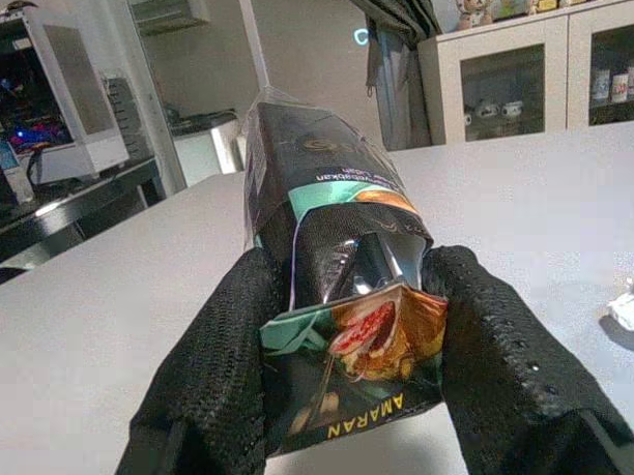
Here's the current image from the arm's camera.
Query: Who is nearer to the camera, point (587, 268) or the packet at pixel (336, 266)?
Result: packet at pixel (336, 266)
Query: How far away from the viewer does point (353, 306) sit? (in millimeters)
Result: 73
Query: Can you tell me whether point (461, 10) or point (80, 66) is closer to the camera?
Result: point (80, 66)
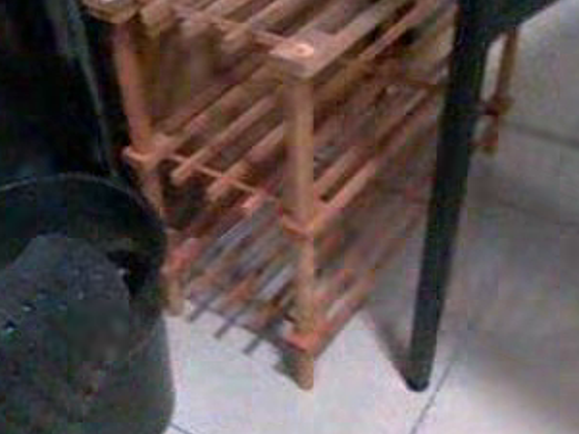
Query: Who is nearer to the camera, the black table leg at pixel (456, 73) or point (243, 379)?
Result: black table leg at pixel (456, 73)
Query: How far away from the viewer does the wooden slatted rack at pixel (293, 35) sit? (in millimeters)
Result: 679
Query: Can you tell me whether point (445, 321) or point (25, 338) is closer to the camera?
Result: point (25, 338)
